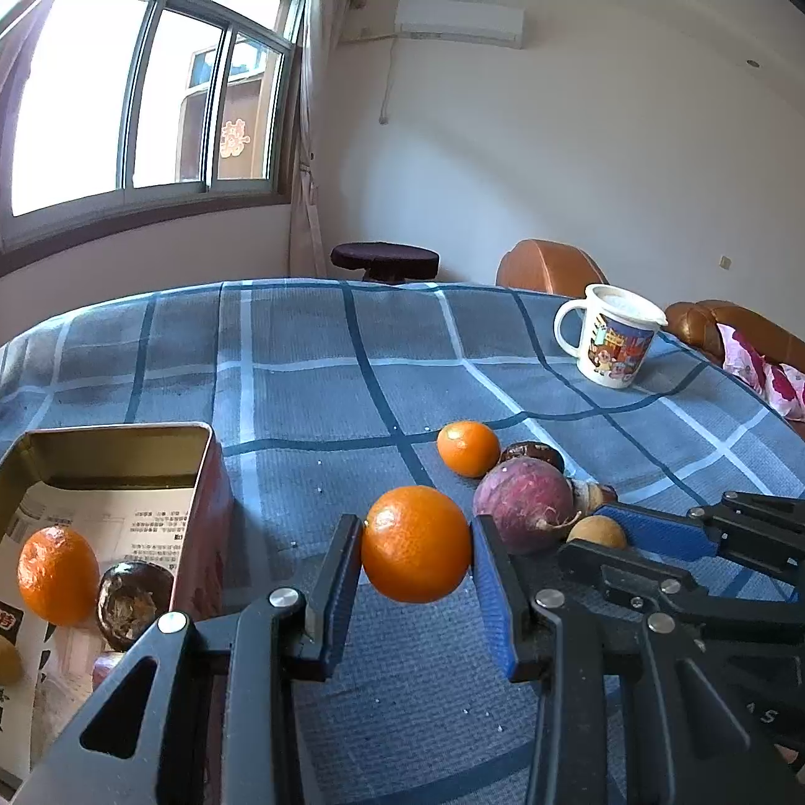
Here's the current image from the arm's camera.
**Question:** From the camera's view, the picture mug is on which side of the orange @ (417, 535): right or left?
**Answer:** right

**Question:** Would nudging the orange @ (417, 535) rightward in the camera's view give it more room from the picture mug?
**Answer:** no

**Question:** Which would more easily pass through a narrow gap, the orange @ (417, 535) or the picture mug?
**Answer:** the orange

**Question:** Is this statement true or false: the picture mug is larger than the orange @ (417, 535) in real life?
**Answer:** true

